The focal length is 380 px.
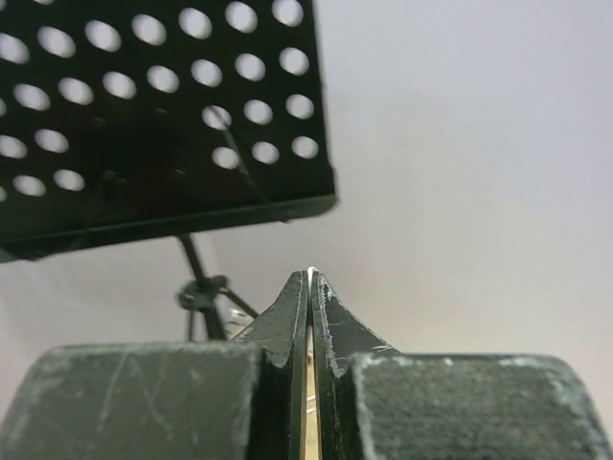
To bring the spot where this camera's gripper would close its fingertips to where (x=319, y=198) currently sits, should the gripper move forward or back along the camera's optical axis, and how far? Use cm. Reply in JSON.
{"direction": "forward", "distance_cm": 27.8}

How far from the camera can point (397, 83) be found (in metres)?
0.477

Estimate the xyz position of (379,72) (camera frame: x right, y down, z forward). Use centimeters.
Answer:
(8.4, -21.0, 48.1)

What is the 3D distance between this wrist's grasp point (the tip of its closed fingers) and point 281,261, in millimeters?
622

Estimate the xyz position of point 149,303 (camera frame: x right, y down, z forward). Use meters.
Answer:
(-0.324, 0.133, 0.739)

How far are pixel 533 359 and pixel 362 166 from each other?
0.545m

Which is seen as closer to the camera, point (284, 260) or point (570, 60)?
point (570, 60)

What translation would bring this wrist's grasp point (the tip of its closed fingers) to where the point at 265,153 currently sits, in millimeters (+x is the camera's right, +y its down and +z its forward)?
(-50, -106, 255)

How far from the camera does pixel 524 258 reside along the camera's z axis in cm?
50.2

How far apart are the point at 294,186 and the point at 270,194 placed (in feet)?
0.093

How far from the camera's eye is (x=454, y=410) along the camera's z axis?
0.030m

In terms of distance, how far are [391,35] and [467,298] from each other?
38.9 centimetres

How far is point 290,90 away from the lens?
1.236 feet

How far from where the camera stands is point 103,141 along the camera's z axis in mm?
387

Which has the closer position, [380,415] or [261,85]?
[380,415]

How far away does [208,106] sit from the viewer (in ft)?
1.242

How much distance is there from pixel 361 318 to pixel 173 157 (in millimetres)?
471

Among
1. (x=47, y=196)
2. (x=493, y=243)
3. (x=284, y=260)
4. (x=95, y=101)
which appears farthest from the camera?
(x=284, y=260)

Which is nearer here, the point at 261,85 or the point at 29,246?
the point at 261,85

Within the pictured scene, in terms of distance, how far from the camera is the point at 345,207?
0.618m

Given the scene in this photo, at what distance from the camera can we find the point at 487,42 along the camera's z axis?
40.4 centimetres

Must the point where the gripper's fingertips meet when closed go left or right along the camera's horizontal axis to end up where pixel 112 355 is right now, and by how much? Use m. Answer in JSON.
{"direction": "left", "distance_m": 0.017}

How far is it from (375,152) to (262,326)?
48.3 centimetres

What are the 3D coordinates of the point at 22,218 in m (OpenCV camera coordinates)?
(-0.326, -0.020, 0.415)

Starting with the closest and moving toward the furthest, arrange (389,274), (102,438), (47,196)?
(102,438) → (47,196) → (389,274)

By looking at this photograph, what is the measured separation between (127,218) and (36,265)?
0.252m

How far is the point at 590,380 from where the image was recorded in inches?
21.15
